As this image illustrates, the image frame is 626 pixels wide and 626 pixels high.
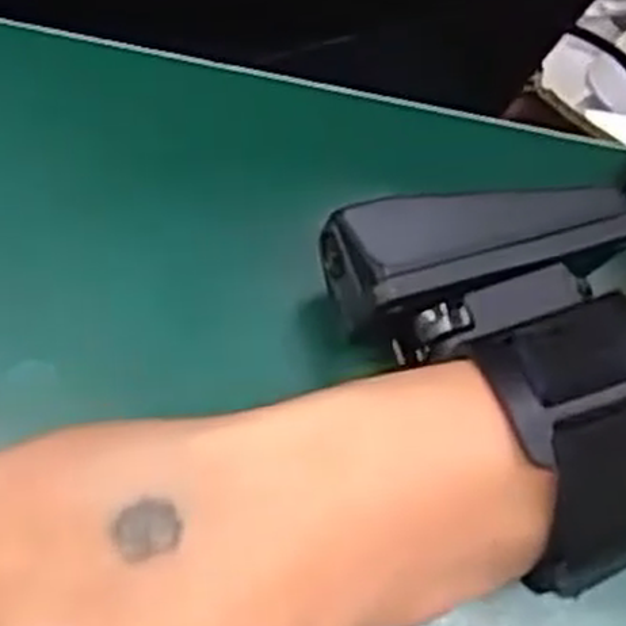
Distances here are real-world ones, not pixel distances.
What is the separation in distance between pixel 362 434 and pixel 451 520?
24mm

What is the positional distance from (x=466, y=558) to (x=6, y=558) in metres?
0.088

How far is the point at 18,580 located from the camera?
0.182 meters

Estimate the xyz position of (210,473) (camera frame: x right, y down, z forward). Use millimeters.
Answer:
(-19, 29, 195)

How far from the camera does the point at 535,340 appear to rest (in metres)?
0.209

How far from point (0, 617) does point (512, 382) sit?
0.102 meters

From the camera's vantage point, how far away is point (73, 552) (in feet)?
0.605

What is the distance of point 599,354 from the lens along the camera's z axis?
20.8 centimetres

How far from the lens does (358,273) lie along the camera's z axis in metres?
0.237

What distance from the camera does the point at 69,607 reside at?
0.181 metres

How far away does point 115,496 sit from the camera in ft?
0.627

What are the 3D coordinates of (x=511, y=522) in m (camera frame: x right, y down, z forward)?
(0.039, 0.041, 0.209)

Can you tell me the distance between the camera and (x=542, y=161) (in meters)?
0.299

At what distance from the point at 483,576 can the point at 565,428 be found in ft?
0.128

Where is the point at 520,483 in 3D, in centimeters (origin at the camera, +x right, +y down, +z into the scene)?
(4.0, 3.2, 20.5)

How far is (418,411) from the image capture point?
206 mm
